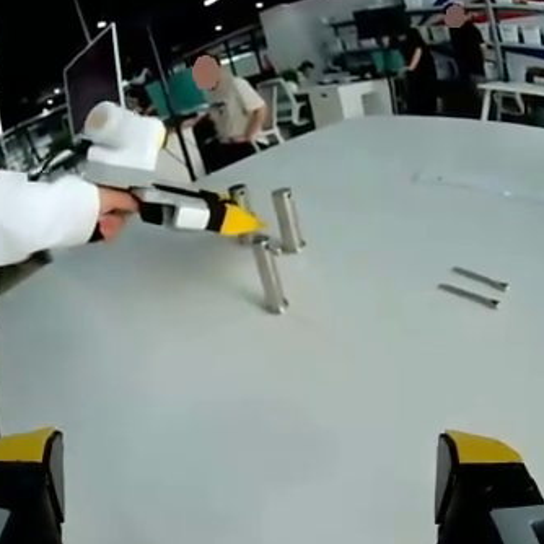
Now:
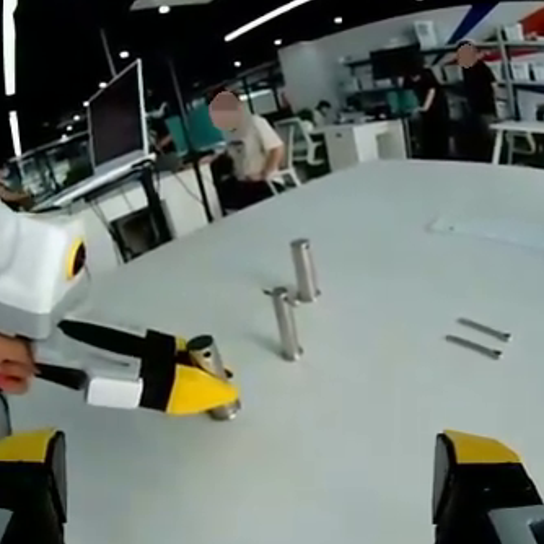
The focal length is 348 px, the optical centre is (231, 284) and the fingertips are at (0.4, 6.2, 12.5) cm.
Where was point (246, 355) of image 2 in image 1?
[229, 309]
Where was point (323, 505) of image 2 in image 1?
[317, 468]
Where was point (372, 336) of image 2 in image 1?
[360, 286]
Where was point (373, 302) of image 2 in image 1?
[361, 251]
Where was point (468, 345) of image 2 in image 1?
[463, 294]
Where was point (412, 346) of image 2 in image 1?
[404, 296]
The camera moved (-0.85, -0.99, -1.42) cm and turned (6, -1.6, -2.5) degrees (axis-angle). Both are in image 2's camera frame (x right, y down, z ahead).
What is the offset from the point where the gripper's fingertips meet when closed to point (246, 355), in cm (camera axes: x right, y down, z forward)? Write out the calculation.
Same point in image 1: (229, 309)
Lens distortion: small
With the camera's turn undone = (229, 309) rotated by (-6, 1.6, 2.5) degrees = (237, 346)
Shift in x = 237 - 246 = -9 px, too small to triangulate
Depth ~ 30.2 cm
Right of the camera = (x - centre x) * depth / focal length = (246 - 231) * 30.2 / 348 = 1.3 cm
Down from the camera = (y - centre y) * depth / focal length = (355 - 284) * 30.2 / 348 = 6.2 cm
Offset = (right, down, depth) - fingertips = (1.3, 6.2, 30.2) - (0.4, 6.2, 12.5) = (0.9, 0.0, 17.7) cm
Would closing now pinch that exact spot? no
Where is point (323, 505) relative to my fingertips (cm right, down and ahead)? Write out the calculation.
Same point in image 1: (317, 468)
Lens distortion: too large to triangulate
Depth ~ 15.7 cm
Right of the camera ~ 5.0 cm
Down from the camera ~ 12.0 cm
Offset = (right, down, depth) - fingertips = (5.0, 12.0, 15.7) - (0.4, 6.2, 12.5) = (4.6, 5.8, 3.2) cm
Would closing now pinch that exact spot? no
